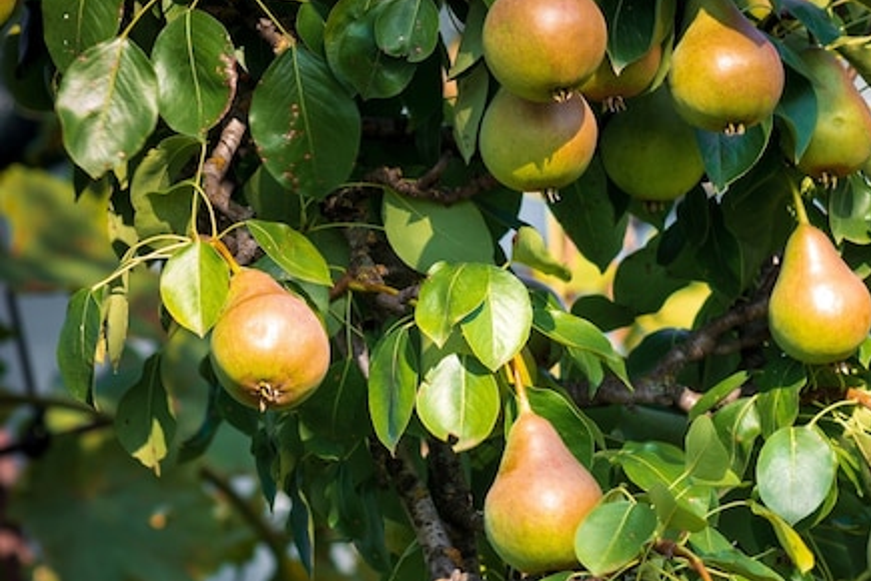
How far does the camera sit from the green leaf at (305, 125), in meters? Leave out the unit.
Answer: 1.52
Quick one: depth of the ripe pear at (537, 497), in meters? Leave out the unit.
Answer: 1.40
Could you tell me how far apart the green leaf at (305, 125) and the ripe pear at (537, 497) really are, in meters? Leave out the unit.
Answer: 0.28
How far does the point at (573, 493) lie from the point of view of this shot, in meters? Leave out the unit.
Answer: 1.41
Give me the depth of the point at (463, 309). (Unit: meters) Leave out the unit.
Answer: 1.41
